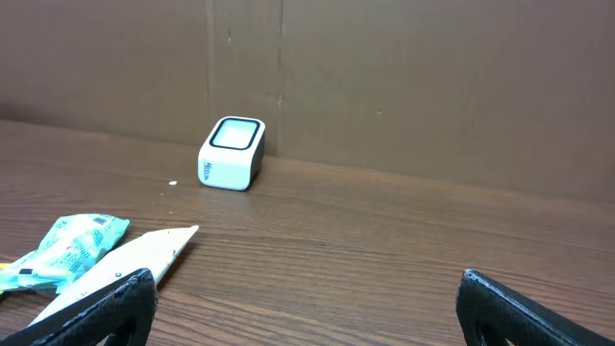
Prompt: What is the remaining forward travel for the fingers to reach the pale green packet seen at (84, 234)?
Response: 8.0 in.

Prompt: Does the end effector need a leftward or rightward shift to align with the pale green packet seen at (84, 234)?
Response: Left, judging by the image.

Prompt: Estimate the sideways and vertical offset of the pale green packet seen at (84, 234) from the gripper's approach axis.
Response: It's 9.5 in to the left and 5.1 in down in the gripper's frame.

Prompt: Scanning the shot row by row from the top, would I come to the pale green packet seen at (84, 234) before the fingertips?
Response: Yes.

